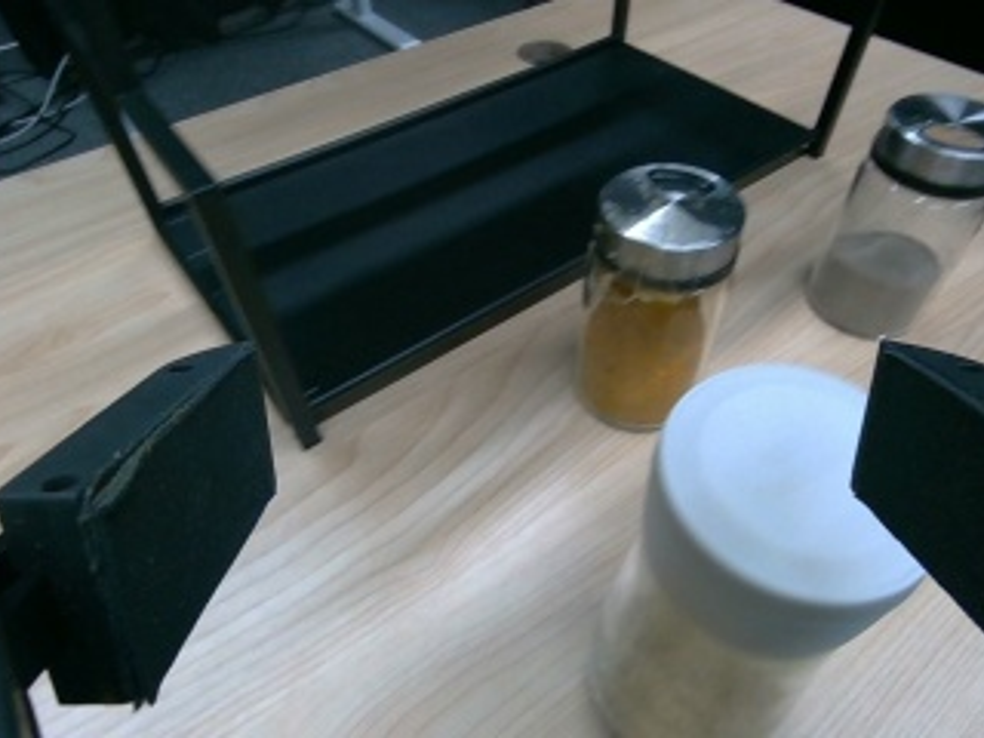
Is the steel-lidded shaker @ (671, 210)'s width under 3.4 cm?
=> no
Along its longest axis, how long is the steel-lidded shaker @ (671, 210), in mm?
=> Somewhere around 114 mm.
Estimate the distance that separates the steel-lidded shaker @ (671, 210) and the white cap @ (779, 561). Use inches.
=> About 6.1 in apart.
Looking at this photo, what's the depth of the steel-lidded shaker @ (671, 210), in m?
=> It's about 0.243 m away.
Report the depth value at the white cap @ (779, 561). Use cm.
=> It's roughly 11.9 cm from the lens.
